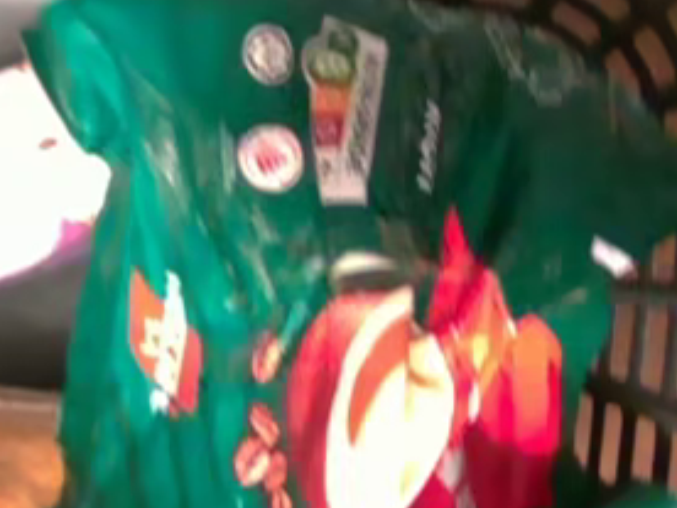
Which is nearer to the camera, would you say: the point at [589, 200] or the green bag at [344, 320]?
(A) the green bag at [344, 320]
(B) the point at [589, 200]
A
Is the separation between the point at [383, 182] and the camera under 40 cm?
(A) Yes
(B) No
A
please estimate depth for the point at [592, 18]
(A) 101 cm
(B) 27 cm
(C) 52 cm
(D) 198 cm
B
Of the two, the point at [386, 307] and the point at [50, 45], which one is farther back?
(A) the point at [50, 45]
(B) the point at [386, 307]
A
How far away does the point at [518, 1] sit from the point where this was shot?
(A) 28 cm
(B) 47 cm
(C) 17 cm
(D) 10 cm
A
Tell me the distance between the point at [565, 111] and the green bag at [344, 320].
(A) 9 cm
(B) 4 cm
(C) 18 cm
A
